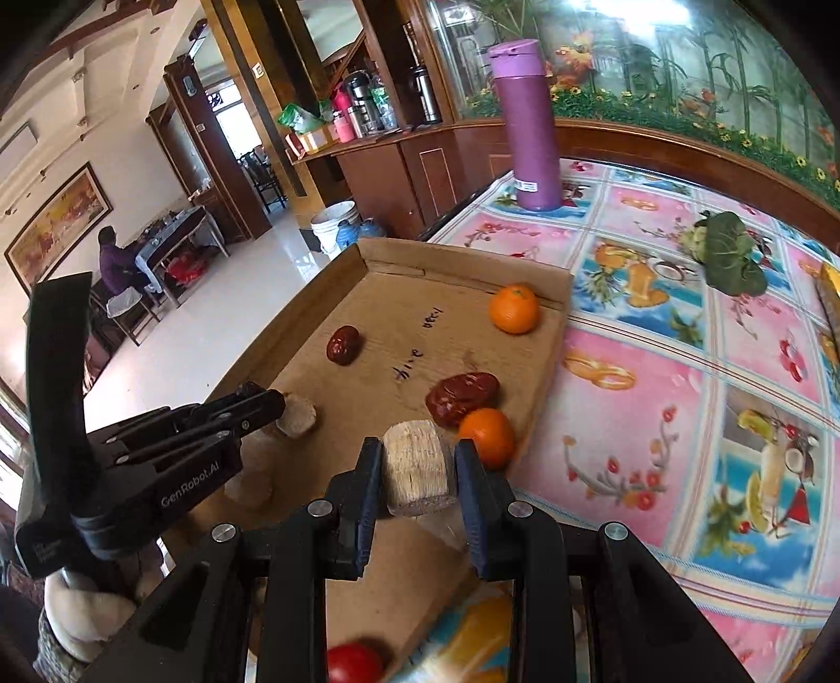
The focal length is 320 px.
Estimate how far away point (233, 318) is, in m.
2.04
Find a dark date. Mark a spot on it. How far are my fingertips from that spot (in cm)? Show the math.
Where the fingertips would meet: pixel (417, 451), depth ≈ 12.9 cm
Dark date: pixel (459, 394), depth ≈ 17.4 cm
Ahead = object depth − fingertip depth = 17.4 − 12.9 = 4.5 cm
Right of the fingertips ≈ 2.3 cm
Down from the fingertips ≈ -1.9 cm
Straight-line distance = √(ahead² + right² + down²) = √(4.5² + 2.3² + (-1.9)²) = 5.4 cm
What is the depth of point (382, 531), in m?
0.16
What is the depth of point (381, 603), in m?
0.13
